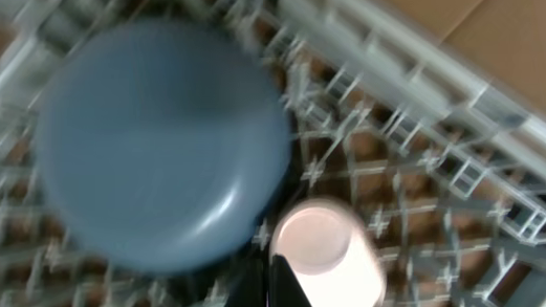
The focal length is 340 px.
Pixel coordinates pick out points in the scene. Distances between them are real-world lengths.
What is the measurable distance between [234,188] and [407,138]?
16.7cm

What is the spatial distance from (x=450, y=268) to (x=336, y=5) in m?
0.230

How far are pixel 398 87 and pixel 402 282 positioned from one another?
0.168 m

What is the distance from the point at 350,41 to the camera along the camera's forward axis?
0.270m

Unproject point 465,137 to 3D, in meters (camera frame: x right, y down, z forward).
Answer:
(0.161, -0.013, 0.289)

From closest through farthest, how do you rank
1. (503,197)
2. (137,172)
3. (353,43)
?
(137,172), (353,43), (503,197)

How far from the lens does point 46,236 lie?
1.046 ft

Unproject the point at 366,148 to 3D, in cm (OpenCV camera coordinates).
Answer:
(8.5, -0.5, 31.5)

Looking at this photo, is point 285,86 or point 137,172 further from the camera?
point 285,86

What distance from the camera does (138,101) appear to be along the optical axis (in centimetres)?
23.0

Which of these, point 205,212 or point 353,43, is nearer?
point 205,212

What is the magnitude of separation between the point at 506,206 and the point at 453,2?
0.625ft

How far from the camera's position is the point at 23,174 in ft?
1.056

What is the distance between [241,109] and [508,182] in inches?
9.25

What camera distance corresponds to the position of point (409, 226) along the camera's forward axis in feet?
1.006

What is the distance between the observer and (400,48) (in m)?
0.241

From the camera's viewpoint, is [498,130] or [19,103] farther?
[19,103]

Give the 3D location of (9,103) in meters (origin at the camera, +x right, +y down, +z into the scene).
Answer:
(-0.242, -0.046, 0.302)

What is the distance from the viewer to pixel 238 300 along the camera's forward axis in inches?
2.82

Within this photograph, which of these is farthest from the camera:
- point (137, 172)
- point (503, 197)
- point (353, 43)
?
point (503, 197)

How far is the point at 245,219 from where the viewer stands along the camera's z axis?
0.794 feet

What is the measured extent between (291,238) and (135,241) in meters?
0.107

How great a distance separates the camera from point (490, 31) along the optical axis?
12.53 inches
